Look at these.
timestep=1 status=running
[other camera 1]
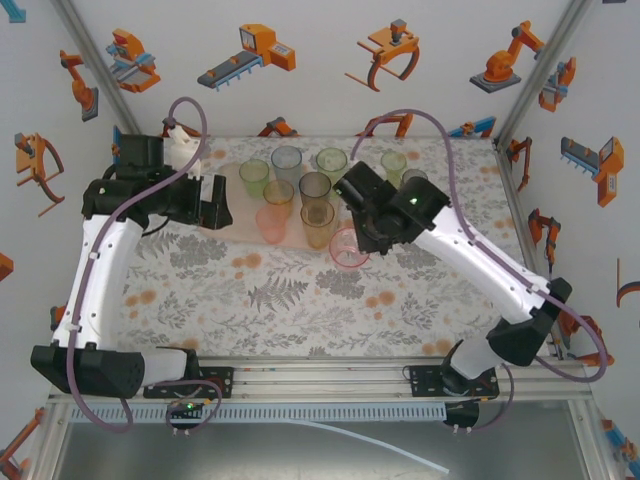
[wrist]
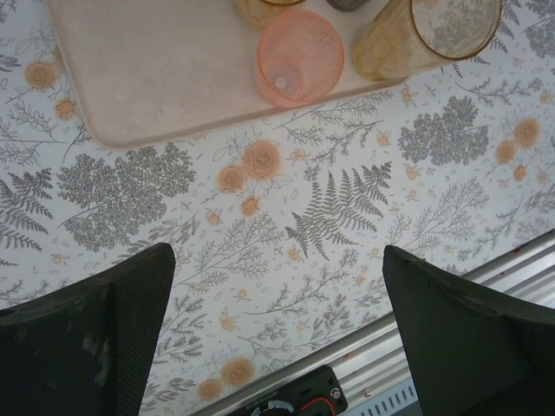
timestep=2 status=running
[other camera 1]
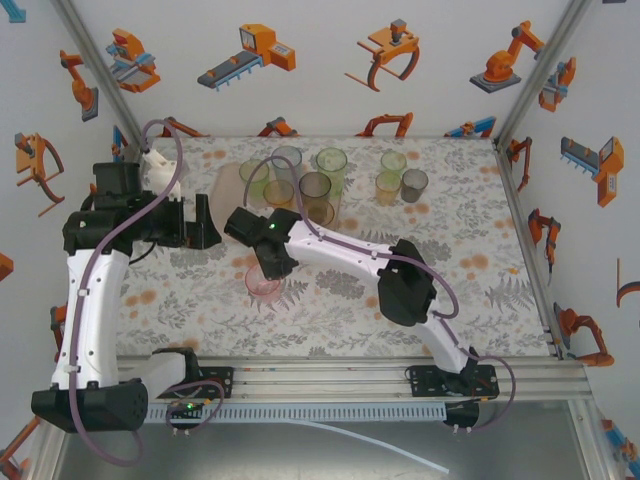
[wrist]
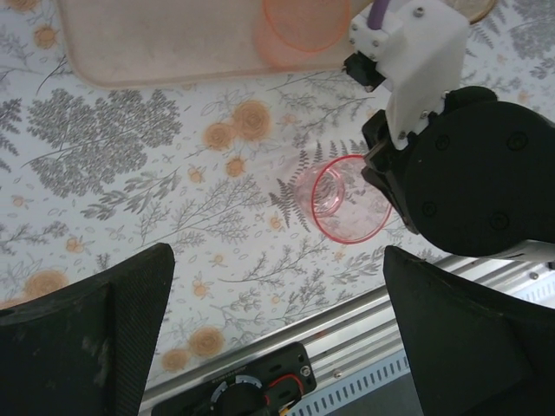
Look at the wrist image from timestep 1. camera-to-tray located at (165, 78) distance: 36.4 centimeters.
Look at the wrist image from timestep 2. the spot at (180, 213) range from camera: 37.8 centimeters.
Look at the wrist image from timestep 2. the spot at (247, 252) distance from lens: 40.4 centimeters.
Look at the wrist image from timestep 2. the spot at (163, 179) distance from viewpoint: 36.9 centimeters.
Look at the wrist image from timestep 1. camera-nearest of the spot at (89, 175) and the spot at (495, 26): The spot at (495, 26).
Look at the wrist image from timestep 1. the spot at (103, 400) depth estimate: 9.1 centimeters.
